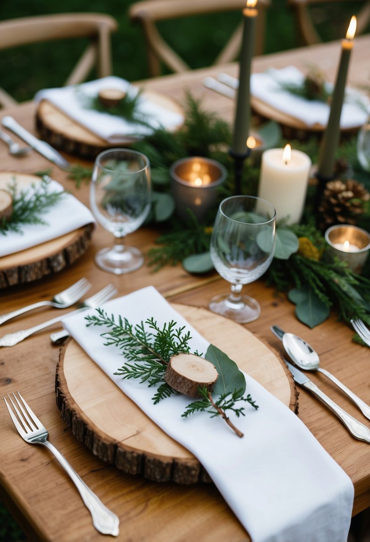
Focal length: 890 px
How far does the folded napkin @ <106, 119> sit from the clear stemmed glass @ <120, 205>? 0.35 m
please estimate depth for the taper candle @ <335, 109> 1.28 m
Q: distance between the taper candle @ <335, 109> and the wood slice charger @ <131, 424>? 0.57 m
Work out how far the silver fork @ <40, 437> is from the cedar sprig @ <158, 358>. 0.16 m
How far would I have to move to get from pixel <365, 441> to pixel <328, 219> in a straight line? 0.40 m
